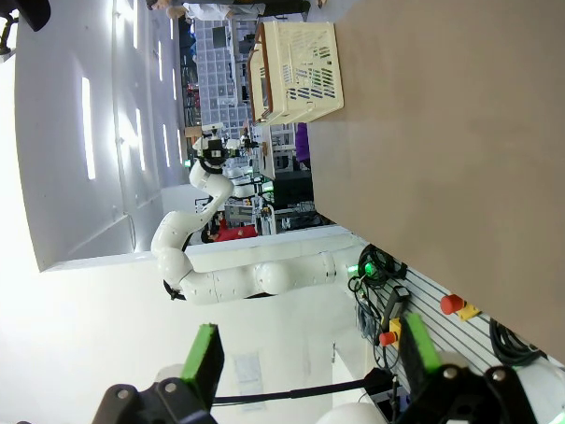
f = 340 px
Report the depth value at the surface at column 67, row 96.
The camera is 101.1 in from the surface at column 67, row 96.
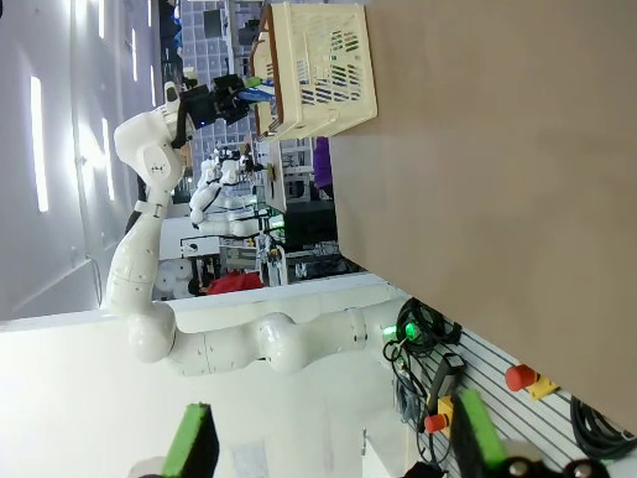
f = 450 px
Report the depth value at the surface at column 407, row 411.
The camera is 46.8 in from the surface at column 407, row 411.
